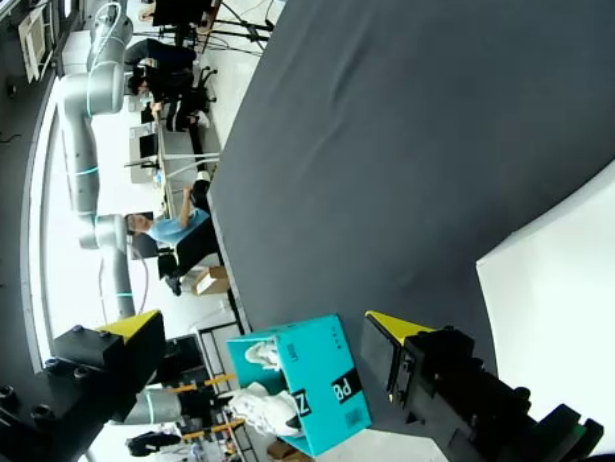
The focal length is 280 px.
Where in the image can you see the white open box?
(597,285)

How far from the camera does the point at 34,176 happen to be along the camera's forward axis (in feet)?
7.07

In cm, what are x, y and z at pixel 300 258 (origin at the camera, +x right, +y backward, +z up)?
(-1.7, -67.7, -6.6)

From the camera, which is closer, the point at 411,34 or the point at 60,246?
the point at 411,34

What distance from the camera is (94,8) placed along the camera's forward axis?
3.43 m

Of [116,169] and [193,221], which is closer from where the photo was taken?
[193,221]

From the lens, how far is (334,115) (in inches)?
19.38

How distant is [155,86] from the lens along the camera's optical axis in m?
2.66

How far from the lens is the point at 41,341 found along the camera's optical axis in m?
1.74

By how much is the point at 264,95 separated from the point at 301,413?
763 millimetres

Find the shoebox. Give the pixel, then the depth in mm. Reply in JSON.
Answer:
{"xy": [309, 383], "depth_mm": 489}

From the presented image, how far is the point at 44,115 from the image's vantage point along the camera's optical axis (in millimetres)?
2361

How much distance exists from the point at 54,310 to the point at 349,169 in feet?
11.70

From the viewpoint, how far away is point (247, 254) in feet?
3.15

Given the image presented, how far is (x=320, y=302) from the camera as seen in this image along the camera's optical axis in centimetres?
63.3

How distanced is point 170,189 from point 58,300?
2.06 meters

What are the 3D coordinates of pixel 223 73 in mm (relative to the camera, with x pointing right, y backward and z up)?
(-942, -2811, 1870)

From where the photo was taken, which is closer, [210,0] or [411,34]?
[411,34]

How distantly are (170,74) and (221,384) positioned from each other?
3.95m
